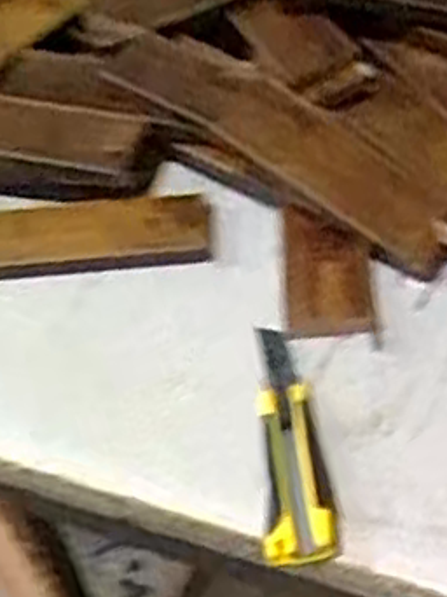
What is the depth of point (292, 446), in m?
0.641
